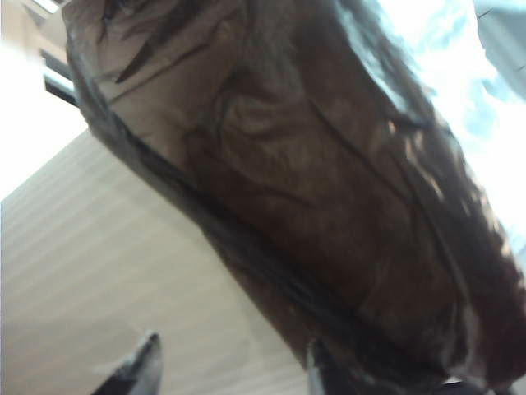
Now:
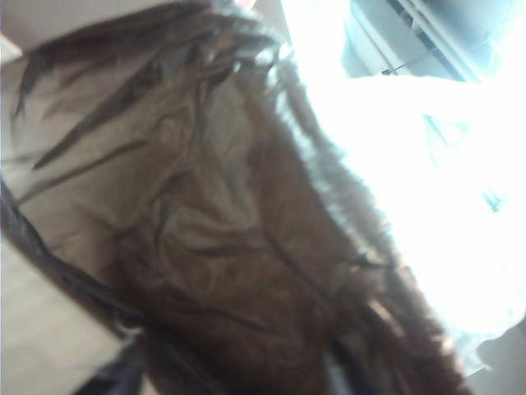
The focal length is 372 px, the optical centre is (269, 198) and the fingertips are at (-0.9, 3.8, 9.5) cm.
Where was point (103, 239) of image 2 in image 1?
[175, 138]
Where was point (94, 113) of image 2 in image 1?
[163, 29]
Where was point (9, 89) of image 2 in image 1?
[94, 20]
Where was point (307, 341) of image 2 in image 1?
[353, 213]
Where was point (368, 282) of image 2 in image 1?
[406, 143]
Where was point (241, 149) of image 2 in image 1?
[286, 31]
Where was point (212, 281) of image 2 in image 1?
[267, 163]
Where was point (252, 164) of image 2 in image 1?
[297, 41]
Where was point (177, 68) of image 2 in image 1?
out of view
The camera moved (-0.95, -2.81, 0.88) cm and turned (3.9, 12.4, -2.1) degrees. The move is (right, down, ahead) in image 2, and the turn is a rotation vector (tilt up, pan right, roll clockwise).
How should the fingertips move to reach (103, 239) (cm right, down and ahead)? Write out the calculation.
In image 1: (175, 138)
Lens distortion: small
With the camera's turn undone = (175, 138) rotated by (-3.9, -12.4, 2.1) degrees = (86, 155)
Parallax in y = 155 − 239 = -84 px
Pixels from centre = 155 − 198 = -43 px
Depth = (focal length × move down − pixels from centre × move ahead) / parallax = (372 × (-2.81) − (-43) × 0.88) / (-84) = (-1045.32 − (-37.84)) / (-84) = -1007.48 / (-84) = 12.0 cm
Right of the camera = (x − centre x) × depth / focal length = (103 − 269) × 12.0 / 372 = -5.4 cm
Down from the camera = (y − centre y) × depth / focal length = (239 − 198) × 12.0 / 372 = 1.3 cm
Offset = (right, down, depth) − fingertips = (-5.4, 1.3, 12.0) − (-0.9, 3.8, 9.5) = (-4.5, -2.5, 2.5) cm
Between the fingers? no
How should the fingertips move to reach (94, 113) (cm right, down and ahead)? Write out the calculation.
In image 1: (163, 29)
Lens distortion: small
With the camera's turn undone = (163, 29) rotated by (-3.9, -12.4, 2.1) degrees = (80, 40)
Parallax in y = 40 − 113 = -73 px
Pixels from centre = 40 − 198 = -158 px
Depth = (focal length × move down − pixels from centre × move ahead) / parallax = (372 × (-2.81) − (-158) × 0.88) / (-73) = (-1045.32 − (-139.04)) / (-73) = -906.28 / (-73) = 12.4 cm
Right of the camera = (x − centre x) × depth / focal length = (94 − 269) × 12.4 / 372 = -5.8 cm
Down from the camera = (y − centre y) × depth / focal length = (113 − 198) × 12.4 / 372 = -2.8 cm
Offset = (right, down, depth) − fingertips = (-5.8, -2.8, 12.4) − (-0.9, 3.8, 9.5) = (-4.9, -6.6, 2.9) cm
Between the fingers? no
